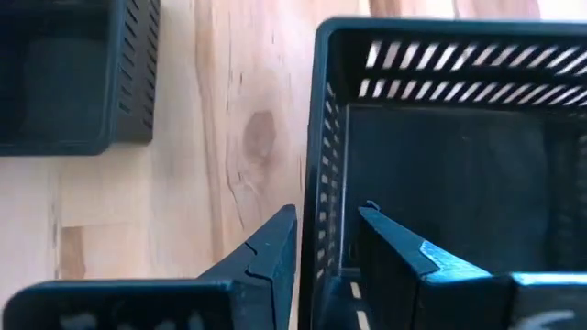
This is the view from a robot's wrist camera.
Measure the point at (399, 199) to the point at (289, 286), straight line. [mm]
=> 82mm.
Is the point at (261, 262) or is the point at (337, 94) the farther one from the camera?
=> The point at (337, 94).
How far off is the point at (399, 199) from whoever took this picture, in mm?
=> 143mm.
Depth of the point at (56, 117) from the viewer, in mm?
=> 164mm.
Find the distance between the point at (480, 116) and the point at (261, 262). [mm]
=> 132mm.
